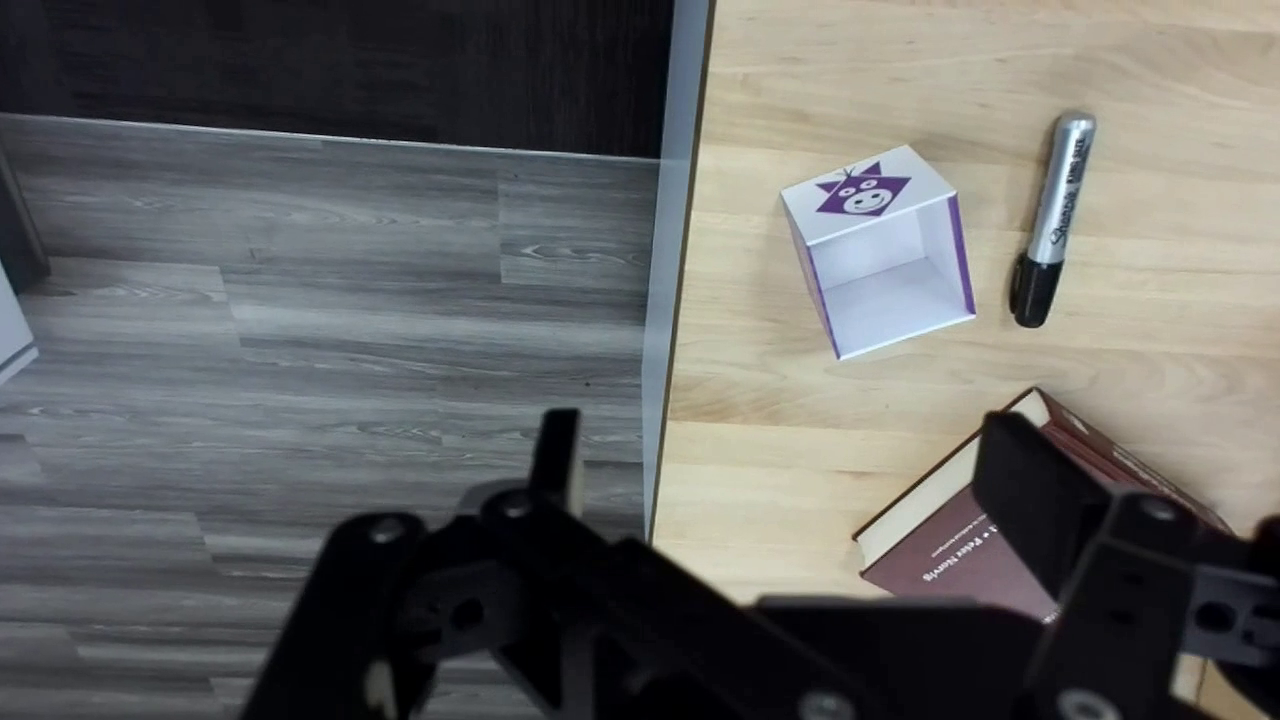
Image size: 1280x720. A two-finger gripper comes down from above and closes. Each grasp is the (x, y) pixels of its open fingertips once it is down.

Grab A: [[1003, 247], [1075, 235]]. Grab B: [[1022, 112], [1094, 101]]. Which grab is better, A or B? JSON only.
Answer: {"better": "A", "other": "slips"}

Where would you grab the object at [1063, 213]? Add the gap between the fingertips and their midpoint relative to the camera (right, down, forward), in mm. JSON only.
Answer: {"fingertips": [[1013, 225], [1076, 220]], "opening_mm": 39, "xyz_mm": [258, -89, 469]}

